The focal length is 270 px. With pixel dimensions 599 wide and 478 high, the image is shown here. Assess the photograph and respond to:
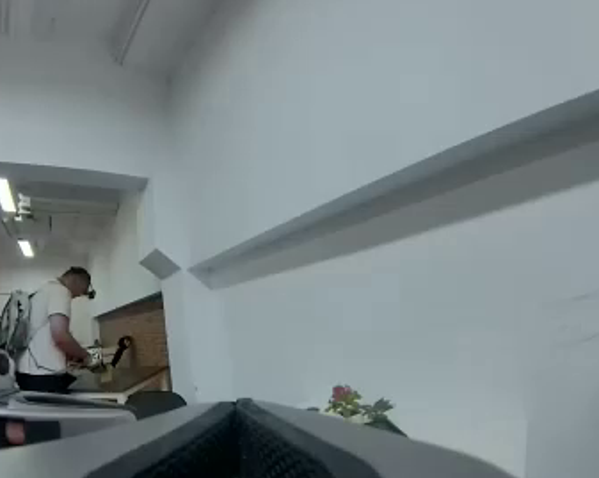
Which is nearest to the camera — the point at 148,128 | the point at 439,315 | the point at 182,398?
the point at 439,315

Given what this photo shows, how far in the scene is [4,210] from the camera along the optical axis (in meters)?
2.126

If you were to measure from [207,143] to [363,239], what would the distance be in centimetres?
100.5

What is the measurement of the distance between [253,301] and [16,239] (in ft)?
15.016

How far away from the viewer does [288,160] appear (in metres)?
0.987

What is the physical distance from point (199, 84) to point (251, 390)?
1.840m

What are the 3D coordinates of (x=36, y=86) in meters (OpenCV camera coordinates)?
(-1.595, -1.074, 1.103)

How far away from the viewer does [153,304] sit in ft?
7.854

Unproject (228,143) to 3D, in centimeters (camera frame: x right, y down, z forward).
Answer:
(-33.1, -47.7, 126.0)

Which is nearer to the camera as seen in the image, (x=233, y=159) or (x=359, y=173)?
(x=359, y=173)

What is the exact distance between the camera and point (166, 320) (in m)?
1.574

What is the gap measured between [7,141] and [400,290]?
6.755 ft

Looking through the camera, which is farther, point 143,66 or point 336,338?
point 143,66

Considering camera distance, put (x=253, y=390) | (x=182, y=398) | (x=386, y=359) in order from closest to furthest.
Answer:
(x=386, y=359), (x=182, y=398), (x=253, y=390)

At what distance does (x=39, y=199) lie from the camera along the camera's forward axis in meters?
2.273

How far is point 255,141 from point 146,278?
1.762m

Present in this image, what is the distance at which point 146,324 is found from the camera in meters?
2.528

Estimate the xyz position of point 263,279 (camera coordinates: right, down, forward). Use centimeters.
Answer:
(-16.4, 19.3, 125.2)

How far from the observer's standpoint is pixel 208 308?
1492 mm

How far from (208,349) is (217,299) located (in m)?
0.302

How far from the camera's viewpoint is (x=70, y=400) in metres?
0.145

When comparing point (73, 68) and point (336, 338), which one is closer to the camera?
point (336, 338)

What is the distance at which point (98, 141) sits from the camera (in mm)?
1352
